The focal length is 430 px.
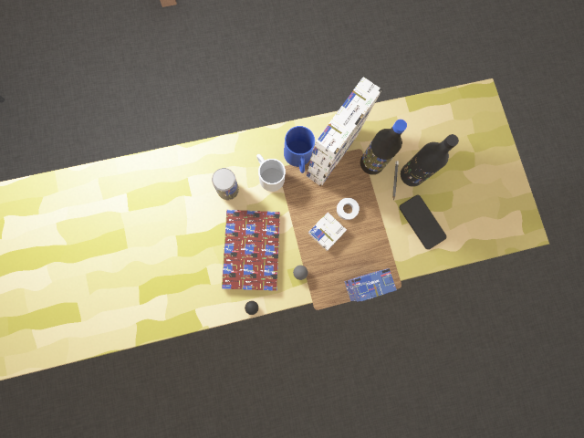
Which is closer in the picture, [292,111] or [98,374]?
[98,374]

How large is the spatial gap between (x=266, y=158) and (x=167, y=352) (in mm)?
1146

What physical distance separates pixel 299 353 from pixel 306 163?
1048 millimetres

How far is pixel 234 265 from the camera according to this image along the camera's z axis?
123.0 cm

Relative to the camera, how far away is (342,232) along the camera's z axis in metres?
1.26

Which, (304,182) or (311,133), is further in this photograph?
(304,182)

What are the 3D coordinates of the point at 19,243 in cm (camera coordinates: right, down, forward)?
(-78.7, 7.0, 123.6)

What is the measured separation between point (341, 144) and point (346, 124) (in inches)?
2.04

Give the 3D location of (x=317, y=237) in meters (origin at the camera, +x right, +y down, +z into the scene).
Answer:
(0.073, 0.055, 1.251)

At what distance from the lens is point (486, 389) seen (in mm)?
2004

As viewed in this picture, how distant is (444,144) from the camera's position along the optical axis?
1.04 meters

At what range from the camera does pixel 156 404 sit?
192.6 cm

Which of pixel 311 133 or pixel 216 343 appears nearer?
pixel 311 133

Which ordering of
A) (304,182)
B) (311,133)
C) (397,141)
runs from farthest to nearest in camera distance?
1. (304,182)
2. (311,133)
3. (397,141)

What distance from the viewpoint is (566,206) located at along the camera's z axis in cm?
218.0

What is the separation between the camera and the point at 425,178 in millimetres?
1228

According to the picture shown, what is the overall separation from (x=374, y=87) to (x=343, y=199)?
14.16 inches

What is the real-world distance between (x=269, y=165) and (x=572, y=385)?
1.84 meters

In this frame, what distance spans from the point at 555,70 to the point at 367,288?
1.98m

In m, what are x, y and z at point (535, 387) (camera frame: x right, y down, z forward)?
(1.146, 0.793, 2.015)

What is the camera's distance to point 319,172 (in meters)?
1.19

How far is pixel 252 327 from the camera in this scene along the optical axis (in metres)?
2.00

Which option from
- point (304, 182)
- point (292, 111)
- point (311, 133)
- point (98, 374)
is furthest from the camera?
point (292, 111)
